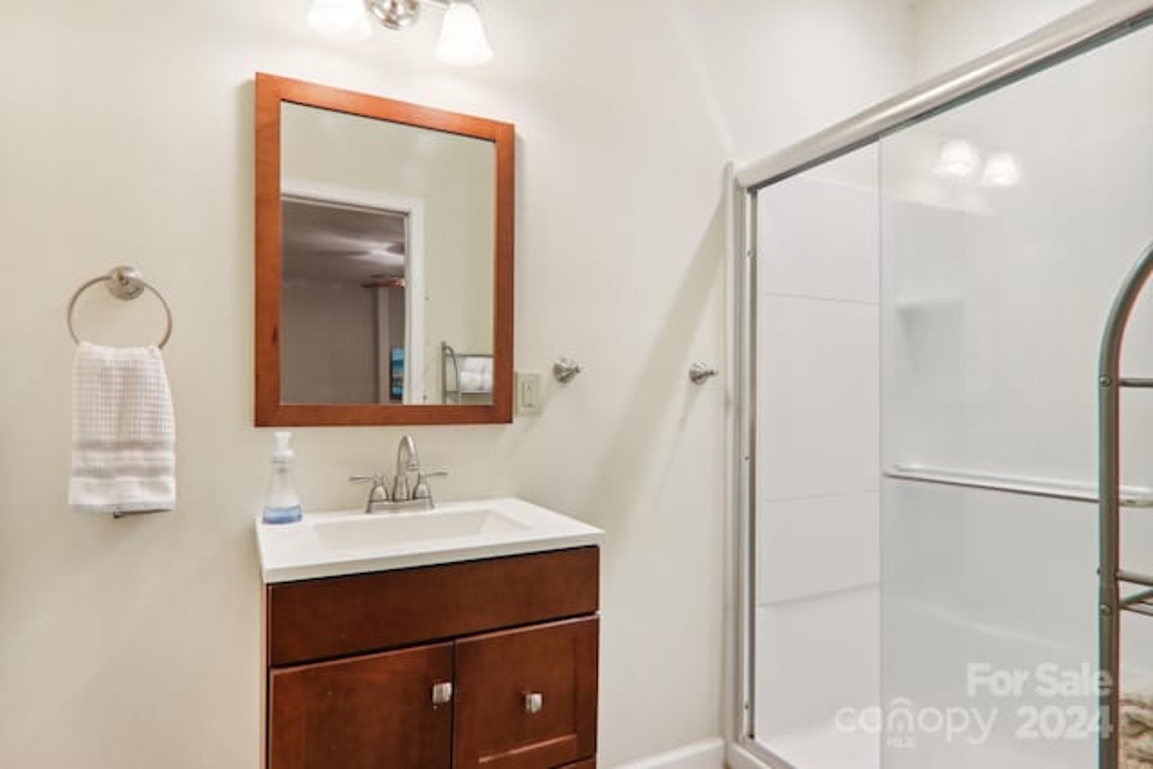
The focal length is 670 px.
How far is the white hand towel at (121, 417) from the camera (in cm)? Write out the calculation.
Edges: (128, 347), (121, 512)
Real size ~ 29.8 cm
Size in pixels = sqrt((128 - 121)**2 + (512 - 347)**2) = 165 px
Depth = focal length * real size / size in pixels = 670 * 29.8 / 165 = 121.0 cm
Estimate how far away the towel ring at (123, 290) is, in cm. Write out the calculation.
Edges: (65, 311), (172, 311)
Real size ~ 20.8 cm
Size in pixels = 172 - 65 = 107 px
Depth = focal length * real size / size in pixels = 670 * 20.8 / 107 = 130.2 cm
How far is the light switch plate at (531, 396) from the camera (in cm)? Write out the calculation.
Edges: (529, 372), (529, 415)
Real size ~ 11.1 cm
Size in pixels = 415 - 372 = 43 px
Depth = focal length * real size / size in pixels = 670 * 11.1 / 43 = 173.0 cm
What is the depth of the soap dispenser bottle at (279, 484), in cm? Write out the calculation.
Edges: (282, 430), (282, 524)
Real size ~ 19.2 cm
Size in pixels = 524 - 430 = 94 px
Depth = focal length * real size / size in pixels = 670 * 19.2 / 94 = 136.9 cm
